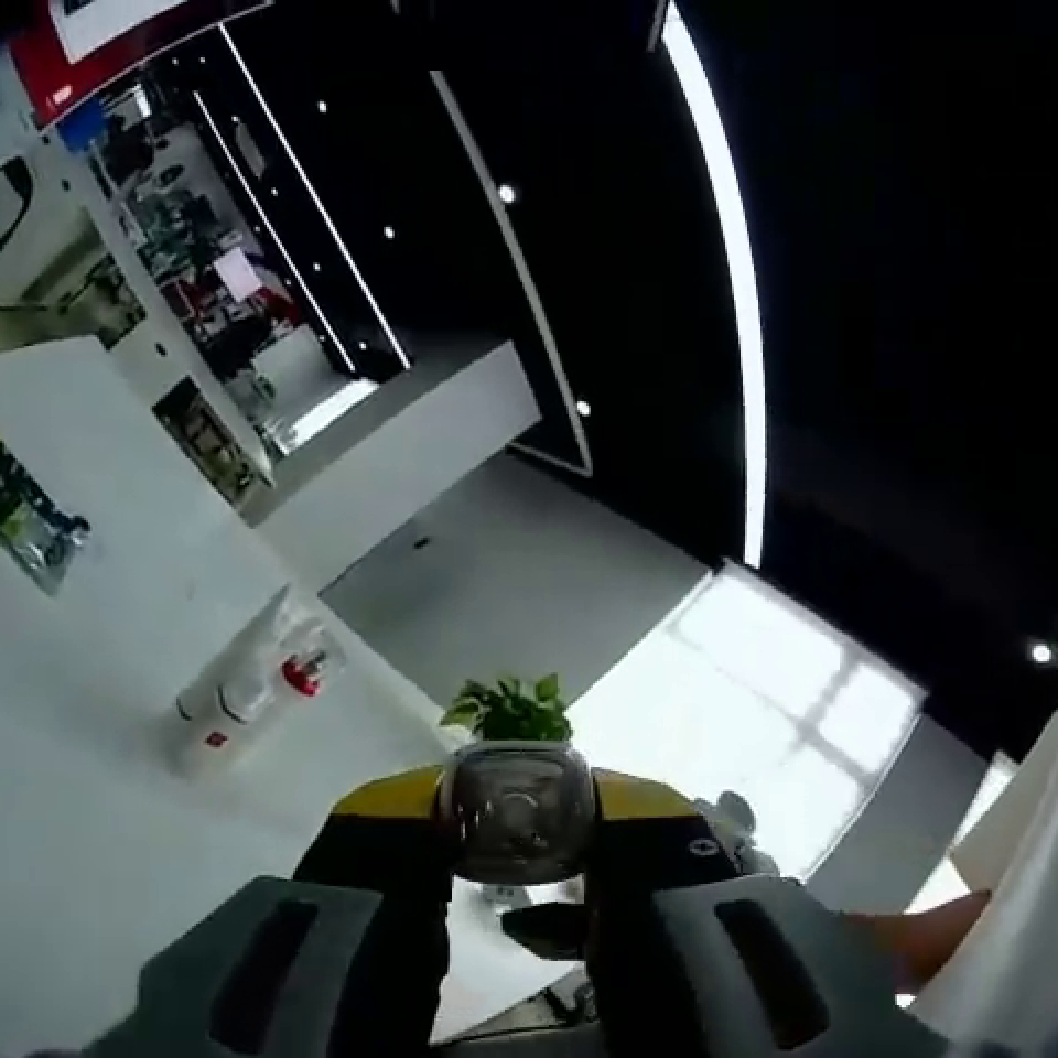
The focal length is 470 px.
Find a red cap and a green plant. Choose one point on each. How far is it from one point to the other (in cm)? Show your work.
Red cap: at (303, 675), depth ≈ 36.6 cm
Green plant: at (510, 706), depth ≈ 118.8 cm
Gap across the image ≈ 34.0 cm
Depth gap = 118.8 - 36.6 = 82.2 cm
Straight-line distance = √(gap across the image² + depth gap²) = √(34.0² + 82.2²) = 89.0 cm
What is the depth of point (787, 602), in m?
2.659
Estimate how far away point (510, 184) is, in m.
2.149
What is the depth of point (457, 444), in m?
3.120
